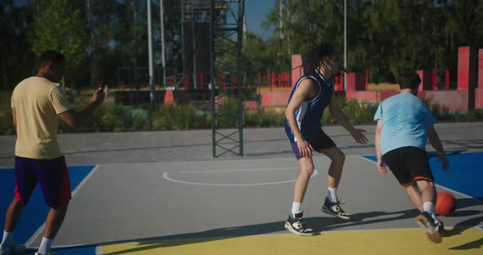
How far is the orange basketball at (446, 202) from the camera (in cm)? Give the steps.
Edge pixels: (445, 191), (445, 216)
Real span ≈ 28.2 cm
Apparent span = 216 - 191 = 25 px
Focal length ≈ 520 px
Depth = focal length · real span / apparent span = 520 · 28.2 / 25 = 586.6 cm
